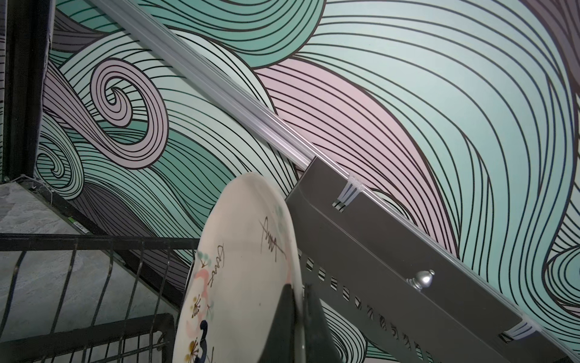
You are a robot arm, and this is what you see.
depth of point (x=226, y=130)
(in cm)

32.2cm

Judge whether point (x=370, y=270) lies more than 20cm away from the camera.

no

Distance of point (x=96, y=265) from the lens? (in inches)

14.7in

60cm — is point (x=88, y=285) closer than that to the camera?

yes

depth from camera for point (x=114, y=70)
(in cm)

33.4cm

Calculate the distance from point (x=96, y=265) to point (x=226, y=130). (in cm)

34.1cm

